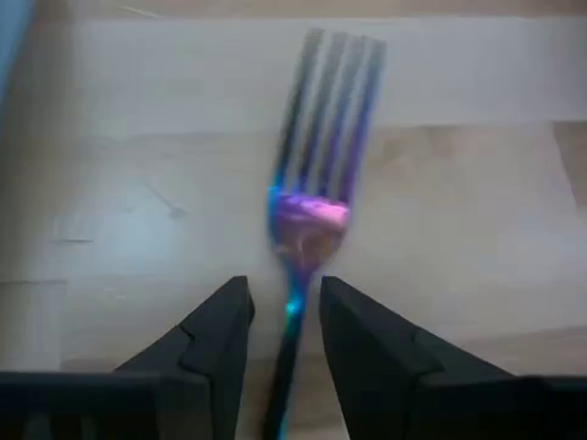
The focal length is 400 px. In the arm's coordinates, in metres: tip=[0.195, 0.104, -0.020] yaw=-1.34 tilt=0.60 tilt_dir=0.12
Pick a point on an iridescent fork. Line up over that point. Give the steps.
Iridescent fork: pixel (323, 135)
Spot straight below the gripper: (282, 291)
Offset right in the picture ~ 0.013 m
Offset up in the picture ~ 0.048 m
Picture right, in the arm's axes = (cos(yaw), sin(yaw)) = (cos(-1.34), sin(-1.34)) = (0.229, -0.973)
Picture up, in the arm's axes = (-sin(yaw), cos(yaw)) = (0.973, 0.229)
Move = offset right * picture right + offset up * picture up = 0.013 * (0.229, -0.973) + 0.048 * (0.973, 0.229) = (0.050, -0.002) m
New position = tip + move = (0.195, 0.104) + (0.050, -0.002) = (0.245, 0.102) m
Length of the move = sqrt(0.050**2 + (-0.002)**2) = 0.050 m
Lined up before the move (within 0.02 m)? 0.050 >= 0.02, so no
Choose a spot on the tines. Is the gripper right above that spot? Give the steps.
Tines: pixel (334, 73)
Spot straight below the gripper: (282, 291)
Offset right in the picture ~ 0.019 m
Offset up in the picture ~ 0.071 m
Picture right, in the arm's axes = (cos(yaw), sin(yaw)) = (cos(-1.34), sin(-1.34)) = (0.229, -0.973)
Picture up, in the arm's axes = (-sin(yaw), cos(yaw)) = (0.973, 0.229)
Move = offset right * picture right + offset up * picture up = 0.019 * (0.229, -0.973) + 0.071 * (0.973, 0.229) = (0.073, -0.002) m
New position = tip + move = (0.195, 0.104) + (0.073, -0.002) = (0.268, 0.102) m
Length of the move = sqrt(0.073**2 + (-0.002)**2) = 0.073 m
Lined up (within 0.02 m)? 0.073 >= 0.02, so no
